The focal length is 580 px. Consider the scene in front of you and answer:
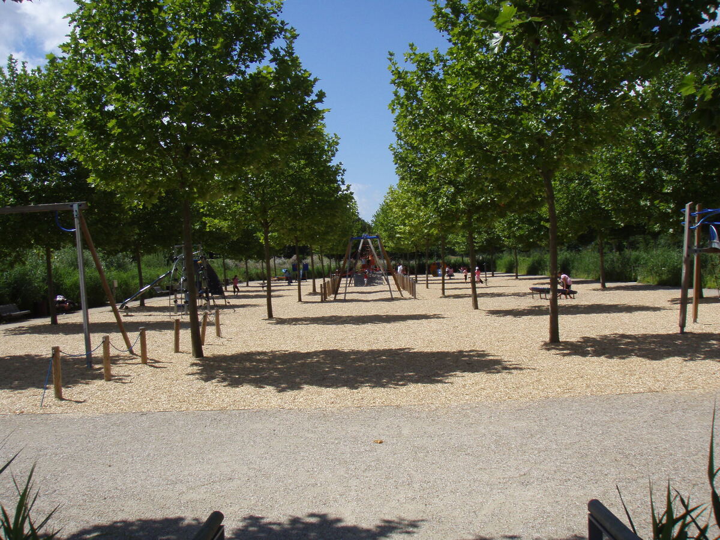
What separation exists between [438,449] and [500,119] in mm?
6855

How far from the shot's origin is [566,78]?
9.82 metres

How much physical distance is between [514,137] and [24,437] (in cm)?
809

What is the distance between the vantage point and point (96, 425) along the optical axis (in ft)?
21.9

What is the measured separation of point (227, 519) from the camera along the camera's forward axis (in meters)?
3.99

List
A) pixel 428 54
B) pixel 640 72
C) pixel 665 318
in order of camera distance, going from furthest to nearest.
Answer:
pixel 665 318
pixel 428 54
pixel 640 72

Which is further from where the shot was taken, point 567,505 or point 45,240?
point 45,240

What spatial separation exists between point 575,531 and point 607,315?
1280 cm

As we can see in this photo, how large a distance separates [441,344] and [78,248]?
729 centimetres

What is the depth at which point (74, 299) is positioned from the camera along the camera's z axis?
2589 cm

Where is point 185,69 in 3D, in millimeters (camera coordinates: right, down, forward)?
(-2790, -3213, 9297)

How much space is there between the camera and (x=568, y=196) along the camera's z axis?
85.9 feet

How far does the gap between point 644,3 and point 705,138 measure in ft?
53.1

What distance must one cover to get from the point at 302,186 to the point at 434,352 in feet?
33.5

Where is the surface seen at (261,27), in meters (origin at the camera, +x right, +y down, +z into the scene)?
(-1.76, -4.34, 10.38)

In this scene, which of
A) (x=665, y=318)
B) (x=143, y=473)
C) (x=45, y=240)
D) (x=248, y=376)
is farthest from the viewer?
(x=45, y=240)

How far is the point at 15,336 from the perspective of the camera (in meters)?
16.1

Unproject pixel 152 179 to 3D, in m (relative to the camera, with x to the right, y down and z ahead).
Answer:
(-3.60, -1.57, 10.05)

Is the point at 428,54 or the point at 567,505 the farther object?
the point at 428,54

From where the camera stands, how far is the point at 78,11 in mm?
9641

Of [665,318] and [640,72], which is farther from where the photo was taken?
[665,318]

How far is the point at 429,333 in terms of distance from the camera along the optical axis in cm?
1337

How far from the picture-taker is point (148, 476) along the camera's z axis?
4938 millimetres
